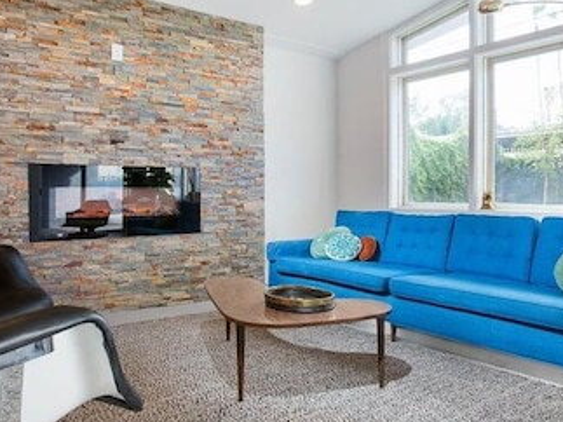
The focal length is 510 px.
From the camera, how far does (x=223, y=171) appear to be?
5249 mm

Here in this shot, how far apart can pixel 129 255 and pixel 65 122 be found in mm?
1236

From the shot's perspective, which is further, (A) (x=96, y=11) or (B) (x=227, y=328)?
(A) (x=96, y=11)

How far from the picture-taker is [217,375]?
2929mm

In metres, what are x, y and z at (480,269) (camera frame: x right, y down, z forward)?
(1.44, 0.42, 3.58)

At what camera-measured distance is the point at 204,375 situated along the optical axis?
2940mm

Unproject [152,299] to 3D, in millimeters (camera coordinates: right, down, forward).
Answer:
(-1134, 788, 4860)

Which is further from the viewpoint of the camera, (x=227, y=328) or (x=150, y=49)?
(x=150, y=49)

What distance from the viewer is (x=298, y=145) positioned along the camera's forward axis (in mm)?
6004

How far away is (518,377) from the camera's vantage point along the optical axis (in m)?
2.69

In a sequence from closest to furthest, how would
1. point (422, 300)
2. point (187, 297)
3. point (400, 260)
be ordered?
point (422, 300) < point (400, 260) < point (187, 297)

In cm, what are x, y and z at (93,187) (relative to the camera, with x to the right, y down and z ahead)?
(-157, -21, 461)

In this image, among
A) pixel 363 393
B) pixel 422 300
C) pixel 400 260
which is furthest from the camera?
pixel 400 260

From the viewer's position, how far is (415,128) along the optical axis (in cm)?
555

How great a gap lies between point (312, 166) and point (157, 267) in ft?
7.23

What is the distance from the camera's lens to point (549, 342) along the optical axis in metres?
2.54

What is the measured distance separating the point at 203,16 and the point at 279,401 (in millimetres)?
3849

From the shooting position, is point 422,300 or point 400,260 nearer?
point 422,300

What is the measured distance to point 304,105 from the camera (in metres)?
6.03

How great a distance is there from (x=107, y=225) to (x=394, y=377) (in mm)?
2944

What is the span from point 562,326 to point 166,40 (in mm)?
4061

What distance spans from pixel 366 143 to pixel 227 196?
177cm

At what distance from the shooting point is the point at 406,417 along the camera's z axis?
2.27 m
